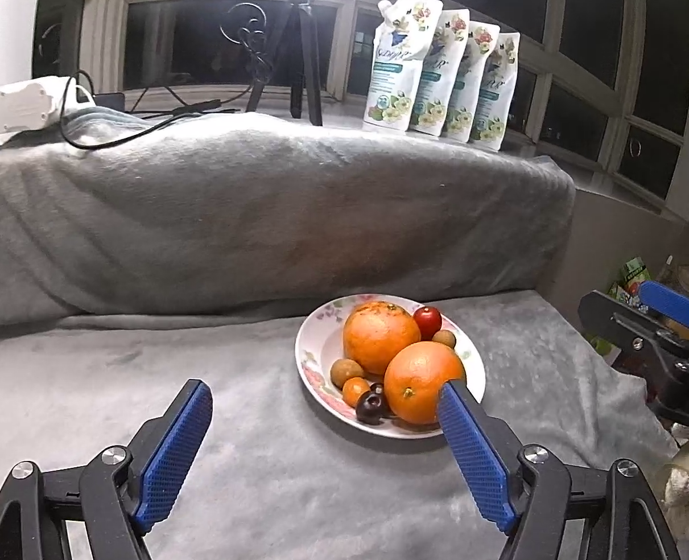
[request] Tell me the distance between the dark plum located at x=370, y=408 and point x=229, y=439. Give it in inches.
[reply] about 4.4 inches
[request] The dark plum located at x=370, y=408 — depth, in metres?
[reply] about 0.244 metres
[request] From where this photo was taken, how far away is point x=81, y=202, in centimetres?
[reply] about 23.6 centimetres
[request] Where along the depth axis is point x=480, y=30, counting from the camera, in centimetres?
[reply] about 44.4 centimetres
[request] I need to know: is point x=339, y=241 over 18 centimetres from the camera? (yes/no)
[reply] yes
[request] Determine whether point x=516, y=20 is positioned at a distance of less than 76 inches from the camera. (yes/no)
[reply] yes
